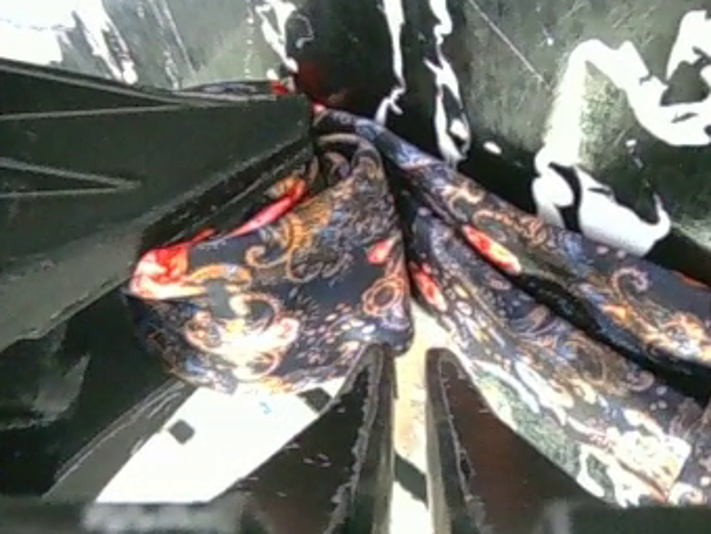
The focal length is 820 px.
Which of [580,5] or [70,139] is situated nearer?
[580,5]

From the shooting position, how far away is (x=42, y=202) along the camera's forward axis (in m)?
0.155

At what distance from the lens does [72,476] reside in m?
0.169

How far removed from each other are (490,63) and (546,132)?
1.3 centimetres

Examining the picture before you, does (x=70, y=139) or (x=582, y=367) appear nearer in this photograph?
(x=582, y=367)

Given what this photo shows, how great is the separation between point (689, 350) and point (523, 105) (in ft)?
0.139

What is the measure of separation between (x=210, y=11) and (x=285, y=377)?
0.079 meters

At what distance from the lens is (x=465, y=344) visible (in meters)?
0.166

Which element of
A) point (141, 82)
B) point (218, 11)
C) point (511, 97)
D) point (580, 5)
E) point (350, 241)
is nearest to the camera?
point (580, 5)

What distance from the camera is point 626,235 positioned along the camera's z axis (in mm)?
120

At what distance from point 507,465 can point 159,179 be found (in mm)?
94

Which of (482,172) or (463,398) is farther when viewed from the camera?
(482,172)

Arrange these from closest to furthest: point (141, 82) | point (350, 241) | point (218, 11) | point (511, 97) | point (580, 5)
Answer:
point (580, 5) → point (511, 97) → point (350, 241) → point (218, 11) → point (141, 82)

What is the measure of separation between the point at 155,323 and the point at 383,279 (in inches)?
1.75

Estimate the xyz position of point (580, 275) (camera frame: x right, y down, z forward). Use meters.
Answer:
(0.034, 0.001, 0.123)

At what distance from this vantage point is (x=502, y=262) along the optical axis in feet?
0.449

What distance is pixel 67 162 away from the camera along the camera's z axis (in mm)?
161

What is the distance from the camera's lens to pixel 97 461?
173 mm

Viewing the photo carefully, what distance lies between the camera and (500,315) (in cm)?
13.9

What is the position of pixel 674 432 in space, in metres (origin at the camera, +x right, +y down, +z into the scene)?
(0.048, 0.025, 0.120)

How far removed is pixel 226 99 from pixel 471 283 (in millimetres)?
64

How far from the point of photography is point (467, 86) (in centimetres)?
12.5

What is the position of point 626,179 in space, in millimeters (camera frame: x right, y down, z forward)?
(38, -12, 111)
